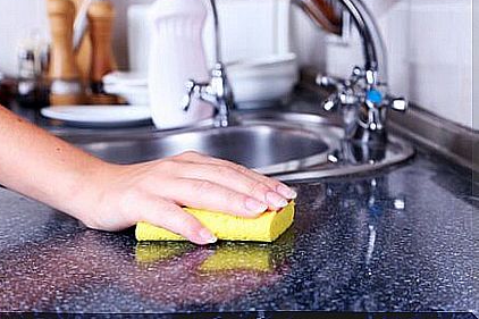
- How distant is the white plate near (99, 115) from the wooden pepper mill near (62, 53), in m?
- The actual distance between the wooden pepper mill near (62, 53) and the white plate near (99, 115) is close to 0.25 m.
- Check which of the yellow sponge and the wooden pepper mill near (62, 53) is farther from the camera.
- For the yellow sponge versus the wooden pepper mill near (62, 53), the deeper object is the wooden pepper mill.
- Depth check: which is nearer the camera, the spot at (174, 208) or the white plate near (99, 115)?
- Of the white plate near (99, 115) and the spot at (174, 208), the one nearer the lens is the spot at (174, 208).
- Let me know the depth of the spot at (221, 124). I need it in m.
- The spot at (221, 124) is at a depth of 1.79 m.
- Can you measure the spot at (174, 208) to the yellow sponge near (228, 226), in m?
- A straight line from the spot at (174, 208) to the yellow sponge near (228, 226) would be 0.05 m long.
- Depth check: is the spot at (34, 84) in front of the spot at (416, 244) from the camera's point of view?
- No
